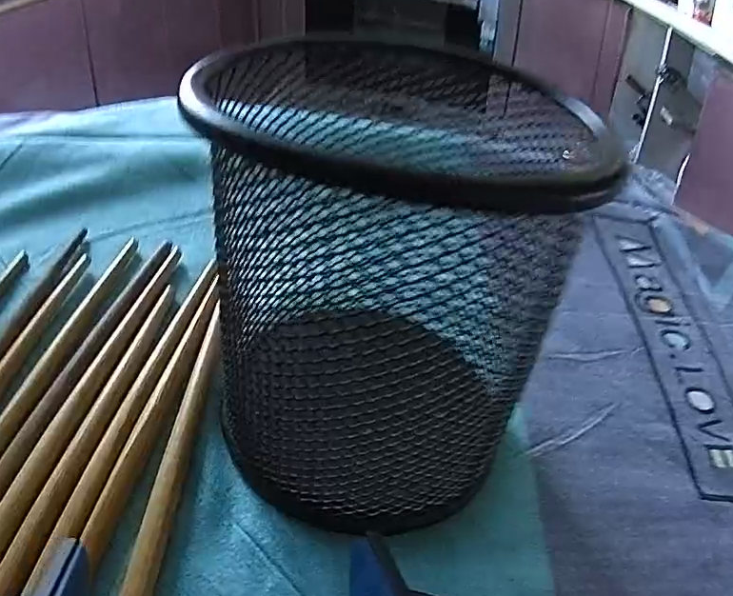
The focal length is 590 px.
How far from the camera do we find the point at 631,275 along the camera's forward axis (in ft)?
0.825

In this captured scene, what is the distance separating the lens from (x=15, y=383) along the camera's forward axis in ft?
0.513

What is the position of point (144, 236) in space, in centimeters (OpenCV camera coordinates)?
(-8.9, -2.7, 22.6)

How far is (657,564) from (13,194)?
0.973ft

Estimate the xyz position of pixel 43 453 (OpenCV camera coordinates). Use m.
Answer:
(-0.085, 0.040, 0.134)

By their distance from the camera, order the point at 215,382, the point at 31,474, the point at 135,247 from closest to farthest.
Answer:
the point at 31,474
the point at 215,382
the point at 135,247

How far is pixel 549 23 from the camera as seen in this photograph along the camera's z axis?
2001 mm

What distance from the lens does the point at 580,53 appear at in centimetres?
204.1

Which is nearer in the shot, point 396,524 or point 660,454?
point 396,524

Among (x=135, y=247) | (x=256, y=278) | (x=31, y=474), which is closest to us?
(x=256, y=278)

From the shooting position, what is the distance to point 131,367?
0.543 feet

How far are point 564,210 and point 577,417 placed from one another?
114 millimetres

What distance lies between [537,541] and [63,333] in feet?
0.515

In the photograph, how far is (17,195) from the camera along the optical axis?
0.782 ft

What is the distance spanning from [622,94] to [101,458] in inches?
82.34

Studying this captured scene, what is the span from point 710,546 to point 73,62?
113.6cm

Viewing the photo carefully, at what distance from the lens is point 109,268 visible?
200 millimetres

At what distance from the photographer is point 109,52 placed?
105.7 cm

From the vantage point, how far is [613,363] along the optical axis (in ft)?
0.668

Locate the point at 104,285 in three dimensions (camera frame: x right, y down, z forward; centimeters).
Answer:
(-9.2, -0.7, 19.4)

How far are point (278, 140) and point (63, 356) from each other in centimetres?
12.4

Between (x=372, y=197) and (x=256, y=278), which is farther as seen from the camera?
(x=256, y=278)
